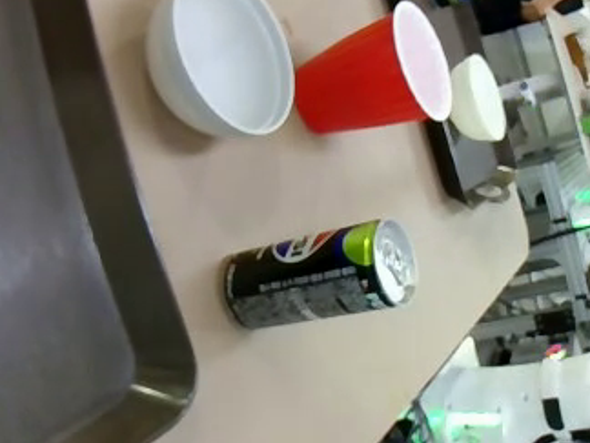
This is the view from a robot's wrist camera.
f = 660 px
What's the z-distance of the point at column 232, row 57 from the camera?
approximately 45.7 cm
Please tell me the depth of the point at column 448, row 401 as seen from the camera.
approximately 109.4 cm
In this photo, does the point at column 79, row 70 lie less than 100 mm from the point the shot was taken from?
nope
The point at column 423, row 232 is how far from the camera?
approximately 73.9 cm
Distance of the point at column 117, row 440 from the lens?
approximately 32.3 cm
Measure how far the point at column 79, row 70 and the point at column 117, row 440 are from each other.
approximately 19.7 cm
